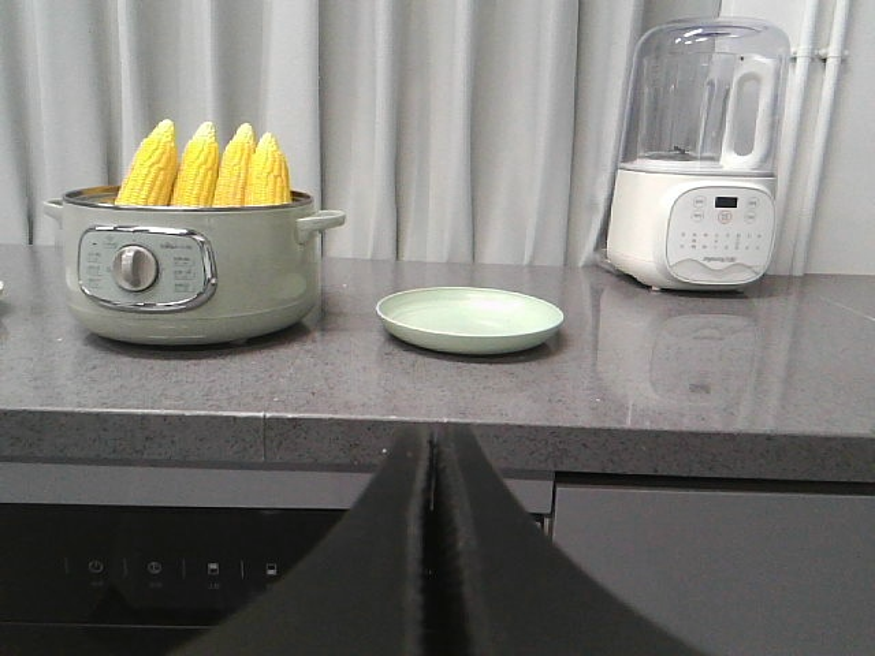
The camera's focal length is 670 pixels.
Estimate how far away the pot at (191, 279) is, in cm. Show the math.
Real size: about 12.2 cm
Edge pixels: (190, 343), (194, 208)
Size in pixels = sqrt((194 - 190)^2 + (343 - 208)^2) = 135 px
Distance = focal length * real size / size in pixels = 670 * 12.2 / 135 = 60.5 cm
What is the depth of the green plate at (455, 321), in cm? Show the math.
Real size: about 18.7 cm
Edge pixels: (382, 321), (562, 321)
Size in pixels = 562 - 382 = 180 px
Distance = focal length * real size / size in pixels = 670 * 18.7 / 180 = 69.6 cm
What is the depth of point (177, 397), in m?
0.533
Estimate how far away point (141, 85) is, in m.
1.052
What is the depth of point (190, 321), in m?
0.603
